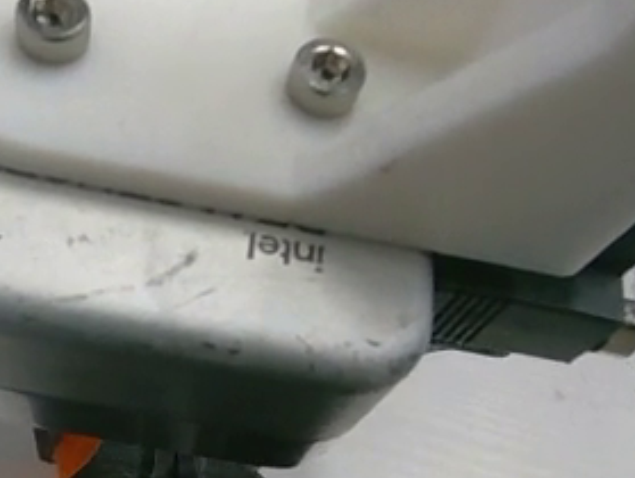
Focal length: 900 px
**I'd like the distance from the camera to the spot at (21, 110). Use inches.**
2.3

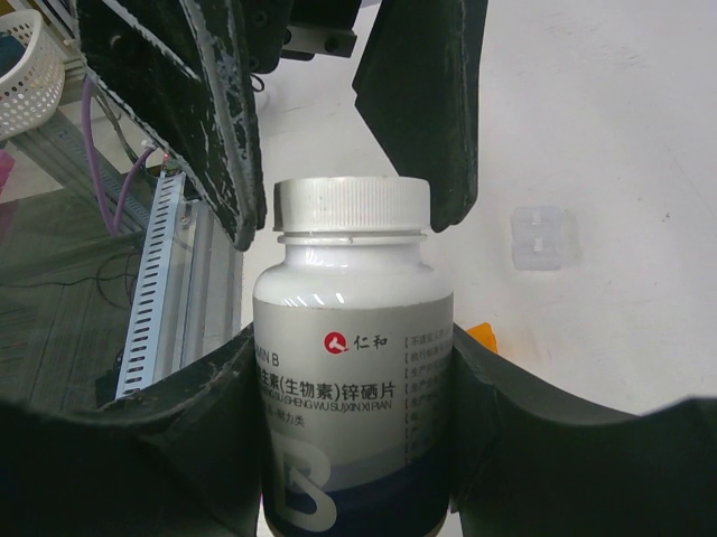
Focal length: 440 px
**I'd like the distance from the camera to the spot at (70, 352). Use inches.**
18.0

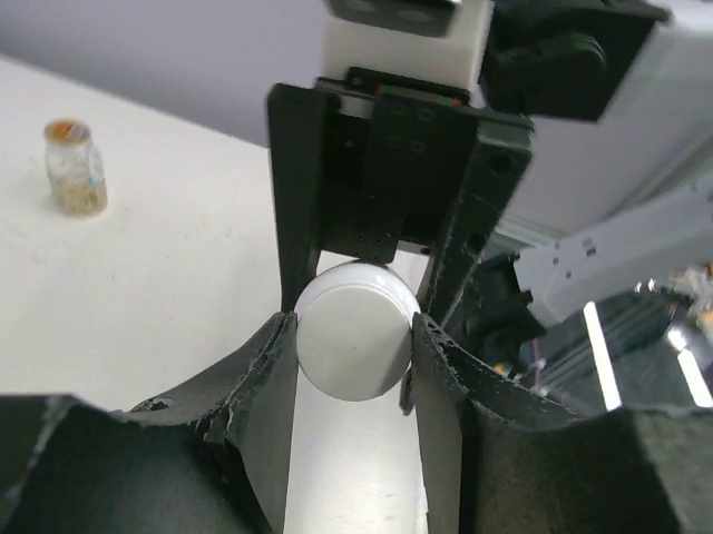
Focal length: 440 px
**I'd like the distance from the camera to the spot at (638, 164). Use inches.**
25.1

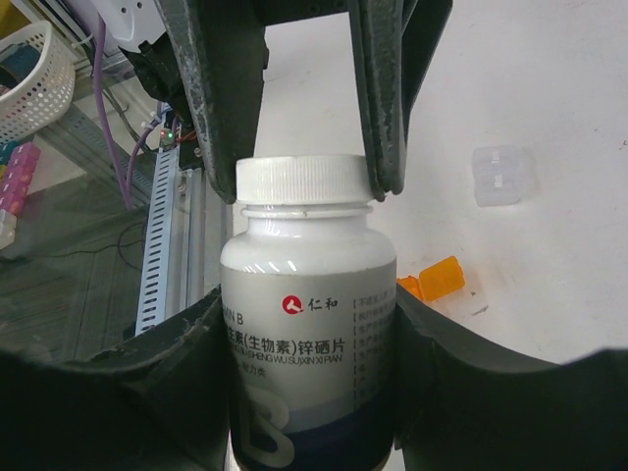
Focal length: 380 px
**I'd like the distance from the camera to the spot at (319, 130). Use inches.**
19.3

